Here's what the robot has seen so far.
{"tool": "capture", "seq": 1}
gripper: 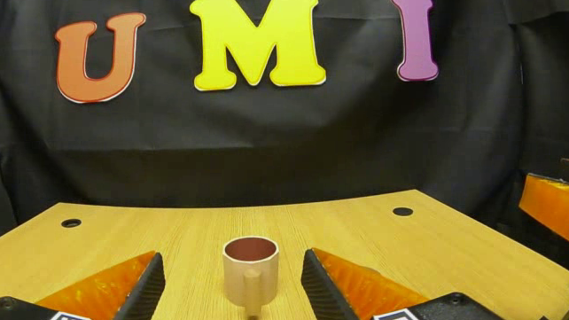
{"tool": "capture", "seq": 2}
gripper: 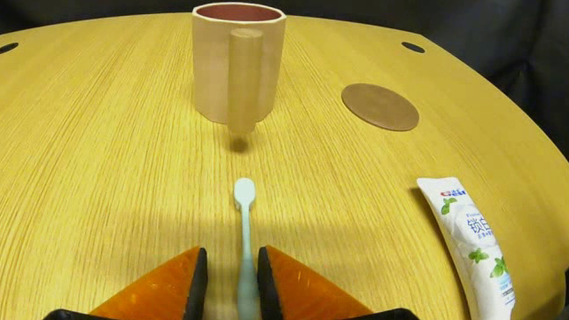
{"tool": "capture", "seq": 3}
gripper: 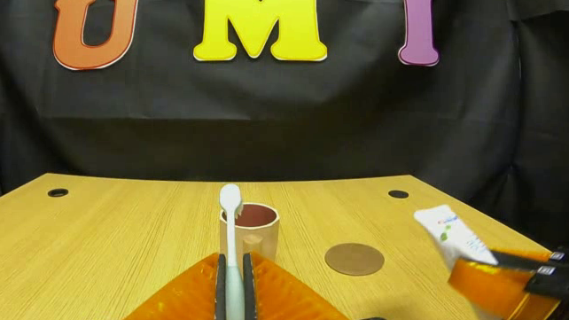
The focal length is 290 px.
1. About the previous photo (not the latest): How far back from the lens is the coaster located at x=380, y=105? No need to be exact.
29 centimeters or so.
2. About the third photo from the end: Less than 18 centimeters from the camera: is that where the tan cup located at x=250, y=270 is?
Nope
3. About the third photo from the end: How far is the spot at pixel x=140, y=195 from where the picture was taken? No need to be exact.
Close to 68 centimeters.
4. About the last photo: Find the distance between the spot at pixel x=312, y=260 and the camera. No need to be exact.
37 centimeters from the camera.
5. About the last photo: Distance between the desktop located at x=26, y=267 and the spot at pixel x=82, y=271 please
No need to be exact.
Estimated: 9 centimeters.
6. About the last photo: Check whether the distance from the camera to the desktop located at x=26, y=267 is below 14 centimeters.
Nope
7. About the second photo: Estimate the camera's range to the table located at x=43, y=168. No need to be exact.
Looks like 16 centimeters.
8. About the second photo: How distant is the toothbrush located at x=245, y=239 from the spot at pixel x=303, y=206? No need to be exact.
Roughly 5 centimeters in a straight line.
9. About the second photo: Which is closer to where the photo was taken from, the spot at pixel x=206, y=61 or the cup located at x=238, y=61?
Closer: the cup located at x=238, y=61
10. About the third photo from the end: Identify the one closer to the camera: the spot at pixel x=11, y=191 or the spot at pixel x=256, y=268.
The spot at pixel x=256, y=268 is closer to the camera.
